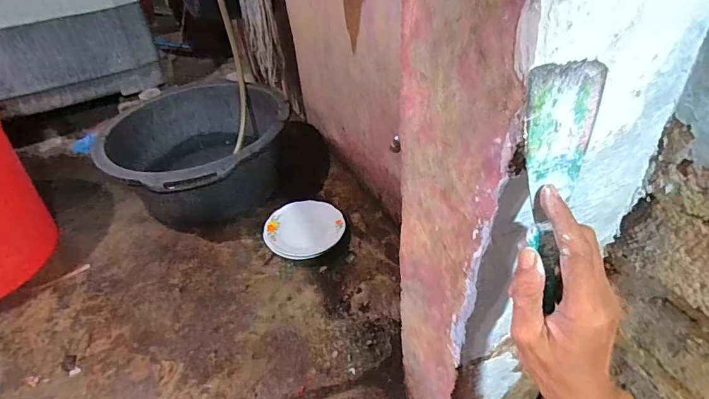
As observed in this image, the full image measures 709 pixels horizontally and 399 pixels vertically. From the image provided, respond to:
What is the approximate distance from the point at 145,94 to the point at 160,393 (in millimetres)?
1529

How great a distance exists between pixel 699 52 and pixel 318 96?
3.757 feet

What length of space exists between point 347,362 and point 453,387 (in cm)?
37.2

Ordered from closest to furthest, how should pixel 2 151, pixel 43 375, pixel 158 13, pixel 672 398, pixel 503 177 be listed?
1. pixel 503 177
2. pixel 672 398
3. pixel 43 375
4. pixel 2 151
5. pixel 158 13

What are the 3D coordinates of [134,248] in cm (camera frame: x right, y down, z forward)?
(-63.4, 14.1, 122.7)

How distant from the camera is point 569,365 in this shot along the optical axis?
0.270m

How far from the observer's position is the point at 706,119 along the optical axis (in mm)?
337

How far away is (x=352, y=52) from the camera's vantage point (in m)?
1.022

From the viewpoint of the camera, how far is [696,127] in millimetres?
345

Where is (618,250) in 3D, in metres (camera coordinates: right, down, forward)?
(0.280, 0.054, 0.451)

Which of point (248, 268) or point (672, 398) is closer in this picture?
point (672, 398)

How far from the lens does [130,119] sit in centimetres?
151.8

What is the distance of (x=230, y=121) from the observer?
5.306ft

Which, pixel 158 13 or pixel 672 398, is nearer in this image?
pixel 672 398

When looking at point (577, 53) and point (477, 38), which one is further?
point (477, 38)

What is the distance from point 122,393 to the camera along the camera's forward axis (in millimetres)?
862

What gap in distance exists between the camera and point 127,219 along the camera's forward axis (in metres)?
1.354

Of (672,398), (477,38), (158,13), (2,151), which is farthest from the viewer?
(158,13)

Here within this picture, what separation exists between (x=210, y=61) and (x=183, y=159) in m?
1.121

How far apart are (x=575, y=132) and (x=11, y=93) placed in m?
2.198

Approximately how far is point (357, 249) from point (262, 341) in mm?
338

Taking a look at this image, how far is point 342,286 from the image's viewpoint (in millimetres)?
1046

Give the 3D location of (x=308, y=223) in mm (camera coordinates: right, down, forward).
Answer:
(-127, 67, 1181)
